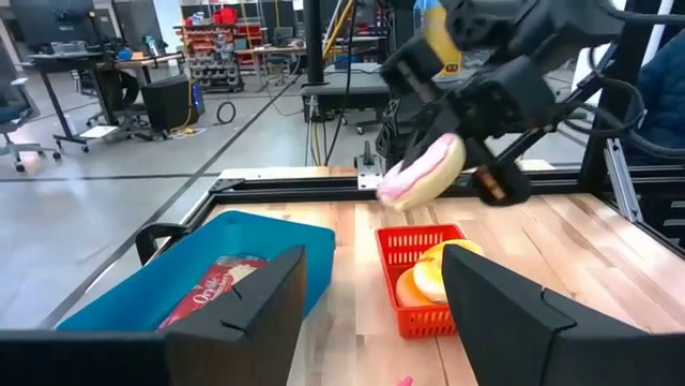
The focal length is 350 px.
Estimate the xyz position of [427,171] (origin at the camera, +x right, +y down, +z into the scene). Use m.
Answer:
(0.065, -0.020, 0.276)

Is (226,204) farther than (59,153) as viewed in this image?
No

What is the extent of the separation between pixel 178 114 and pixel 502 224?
426.8cm

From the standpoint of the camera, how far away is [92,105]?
409.5 cm

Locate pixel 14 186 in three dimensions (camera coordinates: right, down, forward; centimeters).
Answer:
(-278.7, -8.5, 289.0)

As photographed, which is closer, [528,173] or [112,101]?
[528,173]

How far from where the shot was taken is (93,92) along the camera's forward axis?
3.782m

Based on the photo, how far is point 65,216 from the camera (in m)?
2.388

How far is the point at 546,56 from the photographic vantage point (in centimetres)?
28.3

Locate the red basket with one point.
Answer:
[421,249]

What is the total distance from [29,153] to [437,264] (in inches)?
181.93

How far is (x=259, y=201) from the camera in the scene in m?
0.677

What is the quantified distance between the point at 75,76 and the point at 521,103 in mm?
4797

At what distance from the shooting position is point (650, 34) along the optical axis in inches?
20.60

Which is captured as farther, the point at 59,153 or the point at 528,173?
the point at 59,153

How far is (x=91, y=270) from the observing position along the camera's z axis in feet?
6.035

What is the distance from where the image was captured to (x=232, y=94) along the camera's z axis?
215.90 inches

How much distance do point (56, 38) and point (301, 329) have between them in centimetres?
434.3
